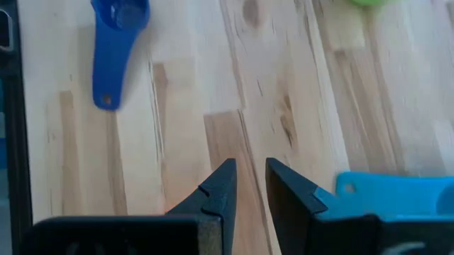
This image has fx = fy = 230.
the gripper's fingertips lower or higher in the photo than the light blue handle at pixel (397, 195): higher
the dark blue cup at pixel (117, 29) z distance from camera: 23 cm
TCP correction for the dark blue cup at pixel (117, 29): left: 12 cm, up: 7 cm
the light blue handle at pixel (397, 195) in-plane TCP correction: right: 13 cm, down: 7 cm
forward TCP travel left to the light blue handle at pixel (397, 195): 7 cm
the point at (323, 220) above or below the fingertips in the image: below
